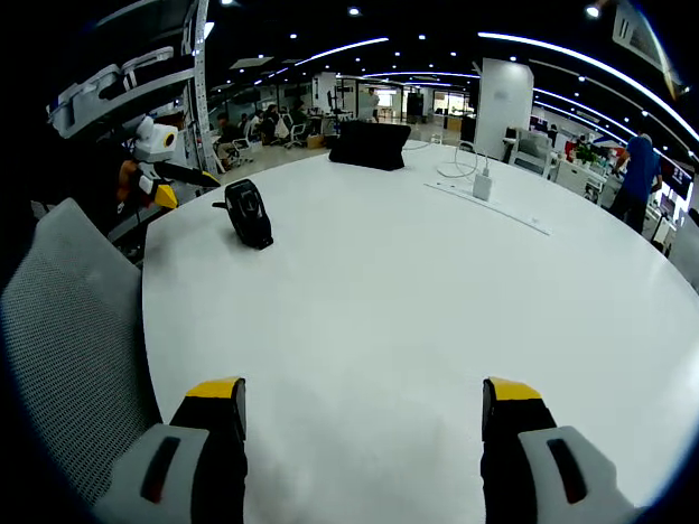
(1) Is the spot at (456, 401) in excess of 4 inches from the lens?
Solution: yep
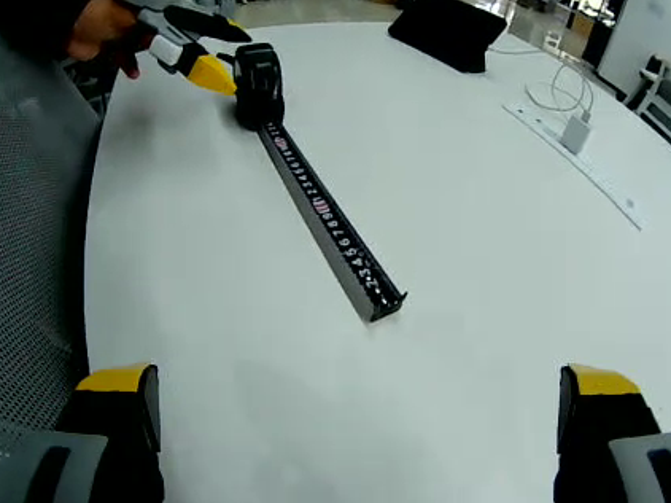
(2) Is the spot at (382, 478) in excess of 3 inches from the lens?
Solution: yep
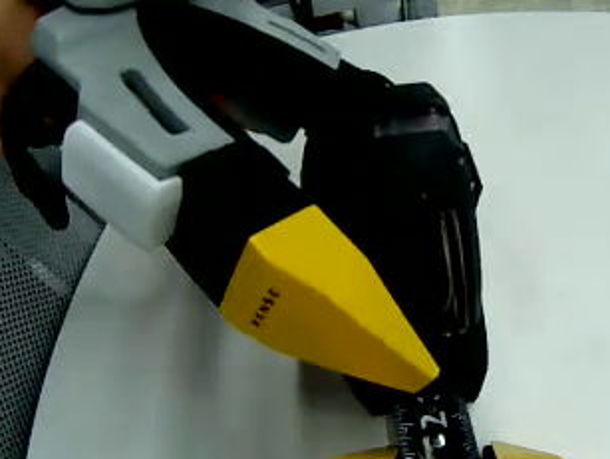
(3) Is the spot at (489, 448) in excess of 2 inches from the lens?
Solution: yep
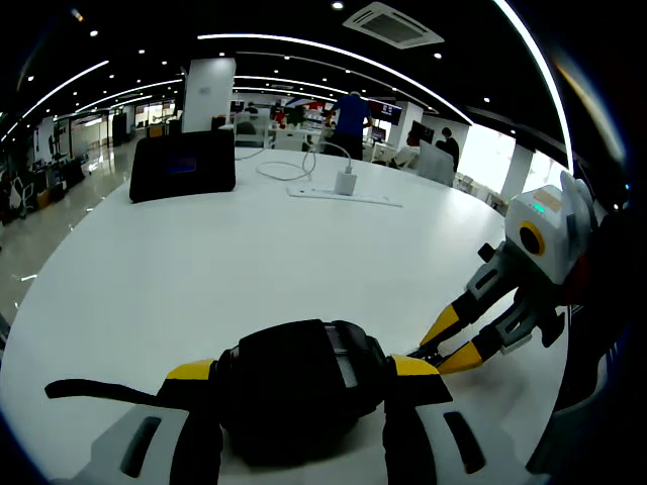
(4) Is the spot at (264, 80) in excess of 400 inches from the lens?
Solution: nope
